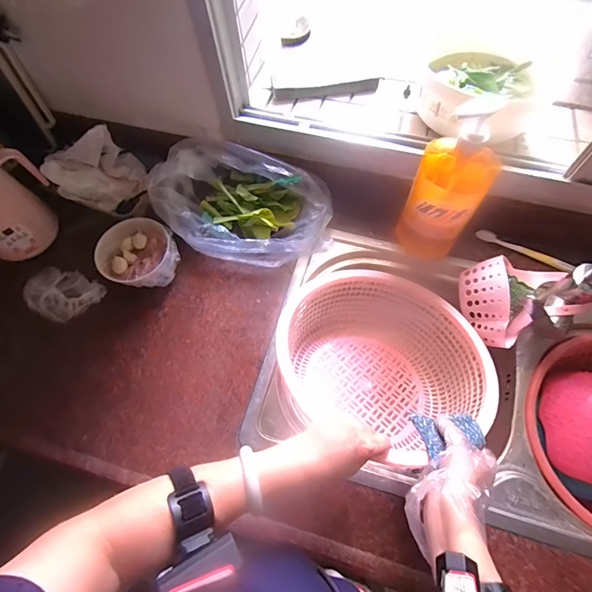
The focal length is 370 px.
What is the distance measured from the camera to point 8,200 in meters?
0.618

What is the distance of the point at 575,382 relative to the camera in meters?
0.600

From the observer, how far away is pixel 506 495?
0.513 m

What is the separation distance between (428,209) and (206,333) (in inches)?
15.88

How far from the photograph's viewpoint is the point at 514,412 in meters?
0.573

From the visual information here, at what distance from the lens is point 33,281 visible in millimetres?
629

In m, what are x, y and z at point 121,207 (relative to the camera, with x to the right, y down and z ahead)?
(-0.318, -0.161, 0.681)

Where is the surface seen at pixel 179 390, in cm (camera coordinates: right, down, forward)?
(-18.1, 14.7, 58.1)

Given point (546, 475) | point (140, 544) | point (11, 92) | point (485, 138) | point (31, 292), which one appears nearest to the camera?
point (140, 544)

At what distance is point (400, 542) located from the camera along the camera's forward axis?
485 millimetres

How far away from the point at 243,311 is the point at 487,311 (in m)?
0.389

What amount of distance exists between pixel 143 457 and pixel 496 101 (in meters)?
0.649

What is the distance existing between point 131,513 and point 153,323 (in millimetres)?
346

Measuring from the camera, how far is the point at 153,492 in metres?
0.347

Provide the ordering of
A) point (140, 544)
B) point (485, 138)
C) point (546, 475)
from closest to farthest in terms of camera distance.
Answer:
point (140, 544) → point (485, 138) → point (546, 475)

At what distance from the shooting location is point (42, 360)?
0.623 meters

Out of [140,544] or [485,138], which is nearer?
[140,544]

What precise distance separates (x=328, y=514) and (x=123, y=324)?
1.417 feet

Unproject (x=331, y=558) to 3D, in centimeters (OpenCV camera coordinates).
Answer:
(4.6, 34.0, 48.5)

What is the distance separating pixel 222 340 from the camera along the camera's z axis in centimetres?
61.5

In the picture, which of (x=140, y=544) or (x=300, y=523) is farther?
(x=300, y=523)

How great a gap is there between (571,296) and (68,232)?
0.845m

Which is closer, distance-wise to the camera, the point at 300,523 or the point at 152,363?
the point at 300,523
